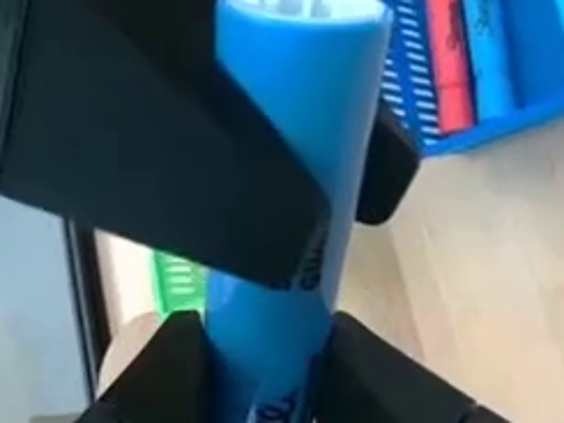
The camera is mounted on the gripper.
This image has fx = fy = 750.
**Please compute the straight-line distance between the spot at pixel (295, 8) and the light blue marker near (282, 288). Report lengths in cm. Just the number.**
3.0

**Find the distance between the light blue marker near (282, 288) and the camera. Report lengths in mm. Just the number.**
84

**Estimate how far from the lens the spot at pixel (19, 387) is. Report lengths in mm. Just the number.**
357

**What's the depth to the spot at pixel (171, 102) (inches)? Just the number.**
2.9

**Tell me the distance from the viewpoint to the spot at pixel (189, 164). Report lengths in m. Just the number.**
0.075

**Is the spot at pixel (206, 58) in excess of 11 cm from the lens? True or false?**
false

